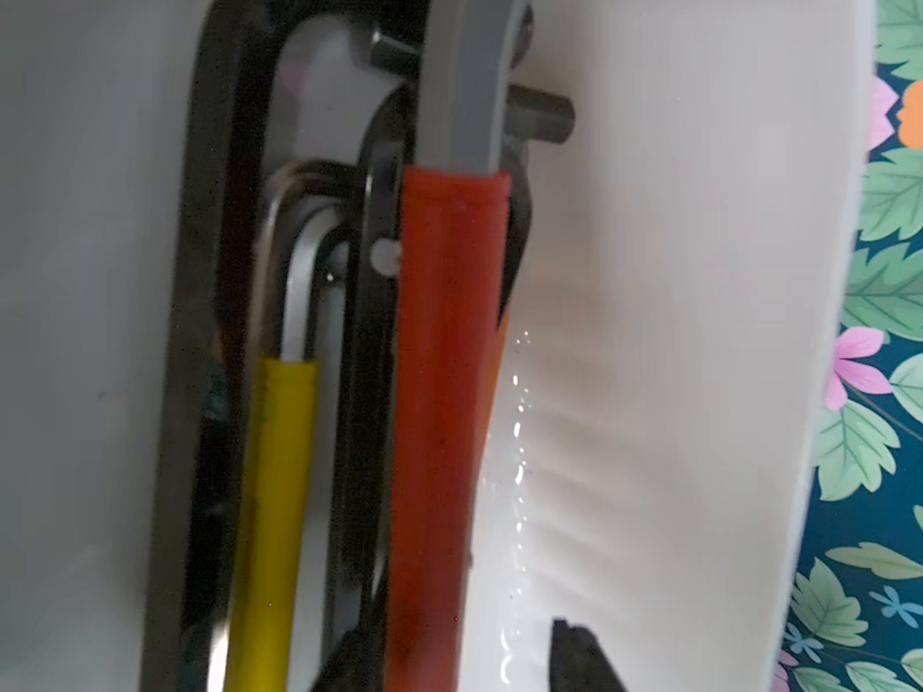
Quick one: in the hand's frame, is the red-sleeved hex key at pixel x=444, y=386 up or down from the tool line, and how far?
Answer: Up 0.044 m.
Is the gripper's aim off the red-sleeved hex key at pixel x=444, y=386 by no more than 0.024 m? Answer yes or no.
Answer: No.
